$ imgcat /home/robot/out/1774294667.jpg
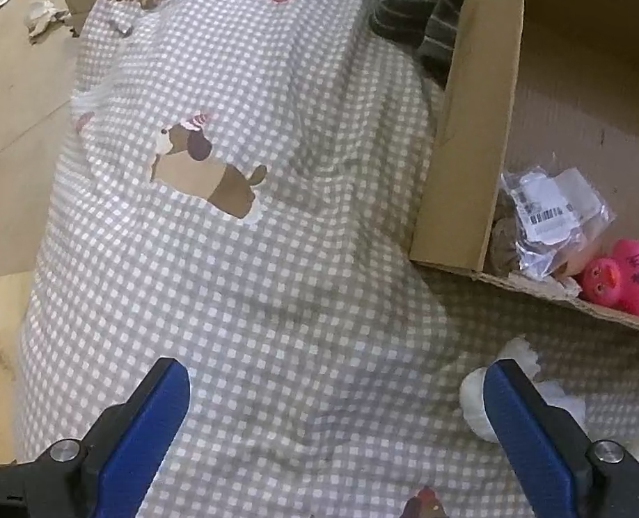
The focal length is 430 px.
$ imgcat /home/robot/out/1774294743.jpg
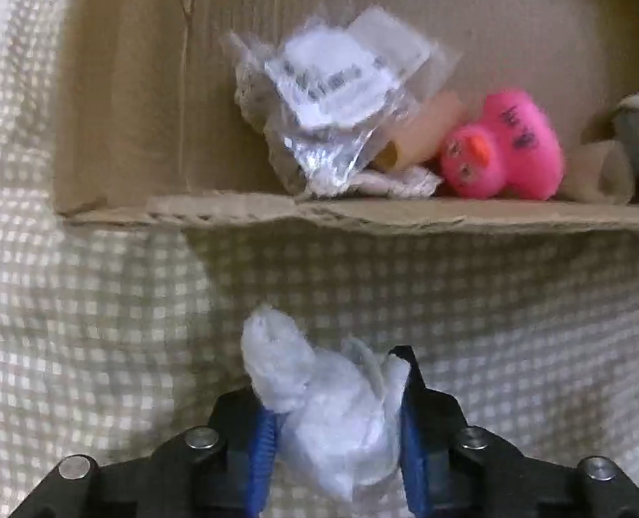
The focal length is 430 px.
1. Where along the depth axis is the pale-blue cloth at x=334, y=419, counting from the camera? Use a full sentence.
In camera coordinates, the pale-blue cloth at x=334, y=419 has a depth of 9.5 cm.
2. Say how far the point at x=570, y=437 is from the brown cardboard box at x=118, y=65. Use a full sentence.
The actual distance between the point at x=570, y=437 and the brown cardboard box at x=118, y=65 is close to 19.0 cm.
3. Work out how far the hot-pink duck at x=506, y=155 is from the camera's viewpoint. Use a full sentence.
The depth at the hot-pink duck at x=506, y=155 is 13.4 cm.
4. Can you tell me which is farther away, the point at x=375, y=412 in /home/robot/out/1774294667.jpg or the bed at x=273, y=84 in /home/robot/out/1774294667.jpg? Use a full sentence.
Of the point at x=375, y=412 in /home/robot/out/1774294667.jpg and the bed at x=273, y=84 in /home/robot/out/1774294667.jpg, the more distant from the viewpoint is the bed at x=273, y=84 in /home/robot/out/1774294667.jpg.
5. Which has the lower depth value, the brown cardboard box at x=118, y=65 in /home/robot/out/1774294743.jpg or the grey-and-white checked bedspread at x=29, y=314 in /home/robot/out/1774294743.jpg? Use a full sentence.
Depth-wise, of the brown cardboard box at x=118, y=65 in /home/robot/out/1774294743.jpg and the grey-and-white checked bedspread at x=29, y=314 in /home/robot/out/1774294743.jpg, the nearer is the brown cardboard box.
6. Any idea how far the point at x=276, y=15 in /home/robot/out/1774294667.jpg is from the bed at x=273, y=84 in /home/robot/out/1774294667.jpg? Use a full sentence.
The bed at x=273, y=84 in /home/robot/out/1774294667.jpg lies at a distance from the point at x=276, y=15 in /home/robot/out/1774294667.jpg of about 6.8 cm.
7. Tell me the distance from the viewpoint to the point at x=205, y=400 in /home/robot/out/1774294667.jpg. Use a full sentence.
Seen from the camera, the point at x=205, y=400 in /home/robot/out/1774294667.jpg lies at a depth of 18.2 cm.
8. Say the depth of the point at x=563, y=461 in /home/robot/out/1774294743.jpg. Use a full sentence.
The z-distance from the camera to the point at x=563, y=461 in /home/robot/out/1774294743.jpg is 13.6 cm.
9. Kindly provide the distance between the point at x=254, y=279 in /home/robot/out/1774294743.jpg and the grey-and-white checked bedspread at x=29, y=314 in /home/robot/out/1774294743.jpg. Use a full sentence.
The distance separating the point at x=254, y=279 in /home/robot/out/1774294743.jpg and the grey-and-white checked bedspread at x=29, y=314 in /home/robot/out/1774294743.jpg is roughly 8.1 cm.
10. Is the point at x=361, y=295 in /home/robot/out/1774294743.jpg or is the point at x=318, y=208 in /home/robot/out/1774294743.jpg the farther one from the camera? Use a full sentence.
Depth comparison of the point at x=361, y=295 in /home/robot/out/1774294743.jpg and the point at x=318, y=208 in /home/robot/out/1774294743.jpg: the farther is the point at x=361, y=295 in /home/robot/out/1774294743.jpg.
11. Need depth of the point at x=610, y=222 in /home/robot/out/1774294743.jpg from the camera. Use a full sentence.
Relative to the camera, the point at x=610, y=222 in /home/robot/out/1774294743.jpg sits at a depth of 7.4 cm.
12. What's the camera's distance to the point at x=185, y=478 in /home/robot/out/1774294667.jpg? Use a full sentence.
The point at x=185, y=478 in /home/robot/out/1774294667.jpg lies at roughly 16.5 cm from the camera.
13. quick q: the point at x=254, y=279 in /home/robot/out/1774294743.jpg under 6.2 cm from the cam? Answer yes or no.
No.
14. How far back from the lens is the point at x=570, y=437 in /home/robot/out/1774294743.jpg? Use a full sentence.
The distance between the lens and the point at x=570, y=437 in /home/robot/out/1774294743.jpg is 13.8 cm.
